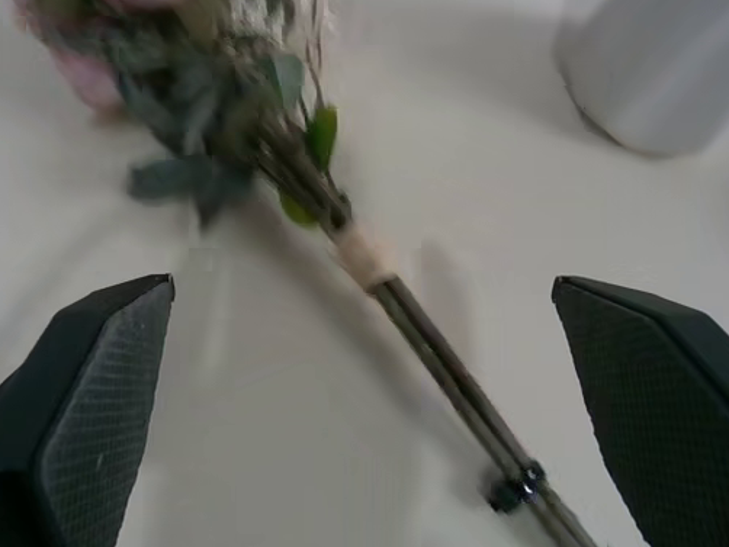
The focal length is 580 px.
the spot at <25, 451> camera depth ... 0.06 metres.
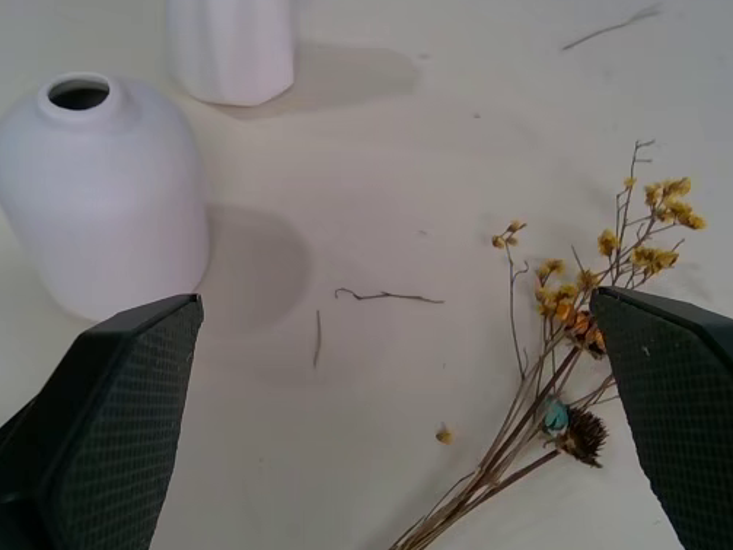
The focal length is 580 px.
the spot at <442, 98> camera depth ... 0.36 metres.
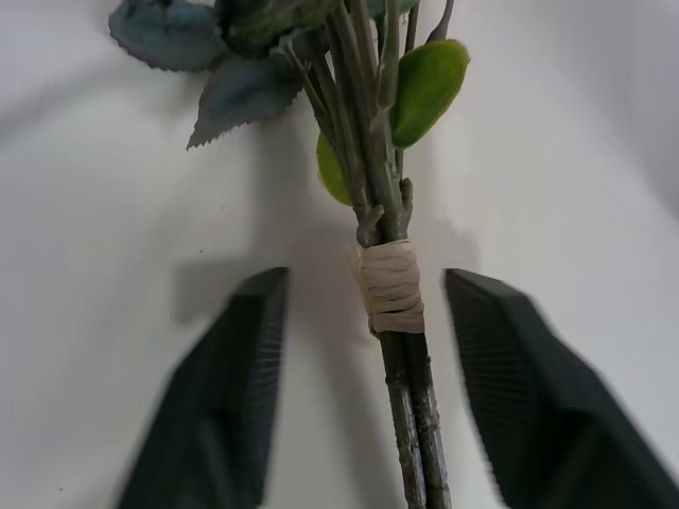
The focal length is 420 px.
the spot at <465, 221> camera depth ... 0.13 metres.
